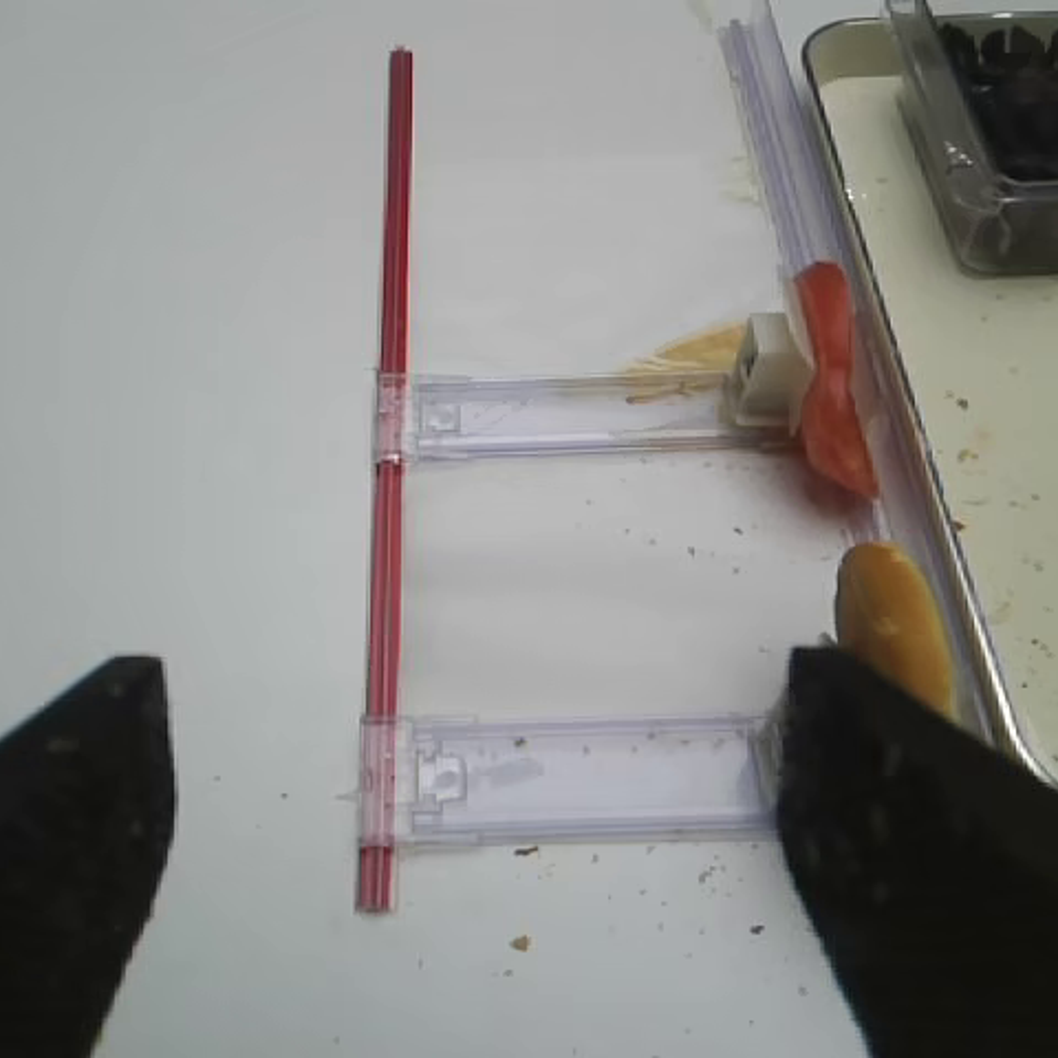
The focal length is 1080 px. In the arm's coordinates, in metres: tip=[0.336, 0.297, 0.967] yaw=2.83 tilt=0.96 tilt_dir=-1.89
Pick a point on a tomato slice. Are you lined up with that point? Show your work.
Tomato slice: pixel (832, 435)
Spot straight below the gripper: (465, 1011)
Error right in the picture ≈ 0.121 m
Error up in the picture ≈ 0.165 m
Picture right, in the arm's axes = (cos(yaw), sin(yaw)) = (cos(2.83), sin(2.83)) = (-0.952, 0.307)
Picture up, in the arm's axes = (-sin(yaw), cos(yaw)) = (-0.307, -0.952)
Move = error right × picture right + error up × picture up = 0.121 × (-0.952, 0.307) + 0.165 × (-0.307, -0.952) = (-0.166, -0.120) m
Target = tip + move = (0.336, 0.297) + (-0.166, -0.120) = (0.170, 0.177) m
Length of the move = √((-0.166)² + (-0.120)²) = 0.205 m
Lined up (within 0.02 m)? 0.205 ≥ 0.02, so no
